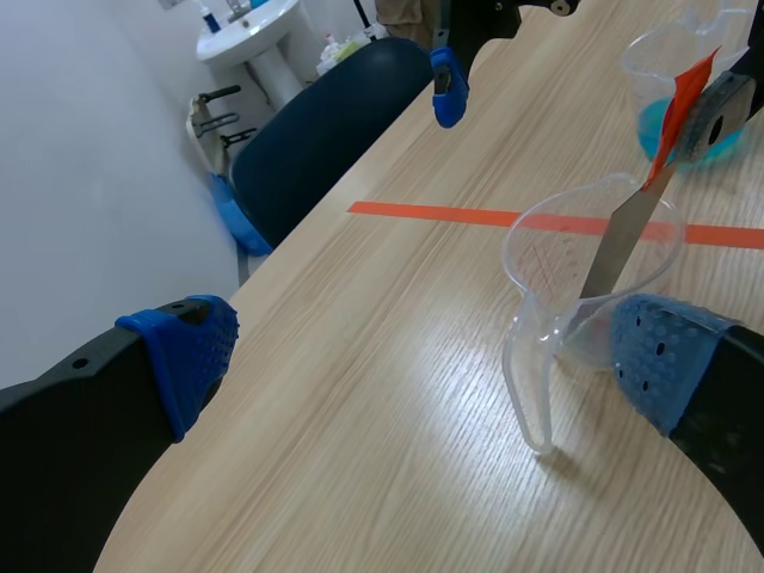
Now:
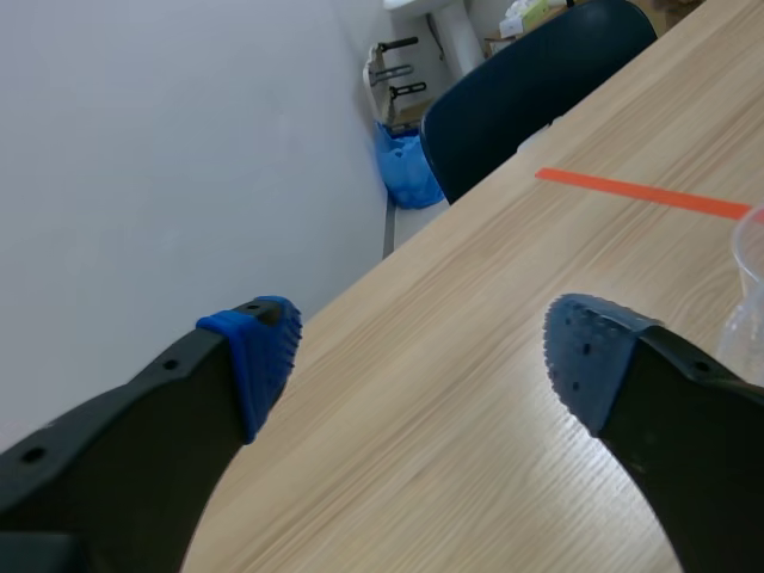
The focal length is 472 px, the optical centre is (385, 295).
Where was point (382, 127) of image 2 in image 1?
[217, 177]
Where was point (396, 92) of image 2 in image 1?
[228, 140]
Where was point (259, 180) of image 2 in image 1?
[72, 256]
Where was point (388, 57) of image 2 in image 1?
[213, 107]
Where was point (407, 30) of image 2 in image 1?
[227, 79]
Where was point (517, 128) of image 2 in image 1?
[331, 166]
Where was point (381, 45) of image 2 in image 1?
[203, 96]
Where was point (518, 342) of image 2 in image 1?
[348, 387]
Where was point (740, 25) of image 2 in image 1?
[500, 57]
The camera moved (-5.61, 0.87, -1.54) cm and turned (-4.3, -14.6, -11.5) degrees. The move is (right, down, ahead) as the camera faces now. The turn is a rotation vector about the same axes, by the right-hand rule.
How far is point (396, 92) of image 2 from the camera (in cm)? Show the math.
Match in image 1: (228, 140)
Lens distortion: small
Without the rotation = (228, 140) rotated by (4.3, 14.6, 11.5) degrees = (387, 91)
Shift in x = 387 − 396 = -9 px, too small to triangulate
Estimated depth ≈ 256.7 cm
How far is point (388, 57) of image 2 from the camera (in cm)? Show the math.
Match in image 1: (213, 107)
Lens distortion: small
Without the rotation = (213, 107) rotated by (4.3, 14.6, 11.5) degrees = (379, 56)
Shift in x = 379 − 388 = -9 px, too small to triangulate
Estimated depth ≈ 248.7 cm
